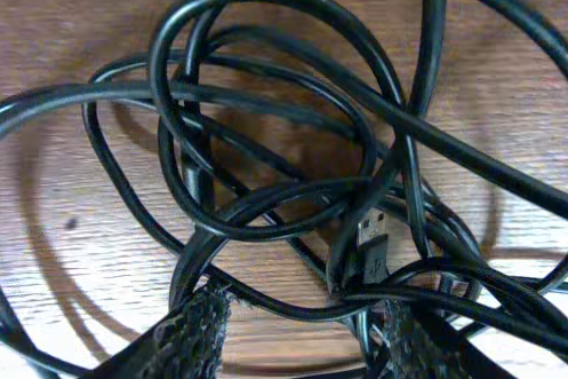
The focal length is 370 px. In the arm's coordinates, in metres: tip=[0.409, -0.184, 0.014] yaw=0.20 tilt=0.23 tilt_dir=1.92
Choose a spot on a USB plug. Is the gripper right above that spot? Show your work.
USB plug: at (372, 231)
Going straight down, the gripper lands at: (313, 264)
Gap right in the image ≈ 0.017 m
Gap up in the image ≈ 0.013 m
Image right, in the arm's axes = (cos(yaw), sin(yaw)) = (cos(0.20), sin(0.20)) = (0.980, 0.199)
Image up, in the arm's axes = (-sin(yaw), cos(yaw)) = (-0.199, 0.980)
Move = gap right × image right + gap up × image up = 0.017 × (0.980, 0.199) + 0.013 × (-0.199, 0.980) = (0.014, 0.016) m
Target = tip + move = (0.409, -0.184) + (0.014, 0.016) = (0.423, -0.168) m
Distance to move = √(0.014² + 0.016²) = 0.021 m
Lined up (within 0.02 m)? 0.021 ≥ 0.02, so no
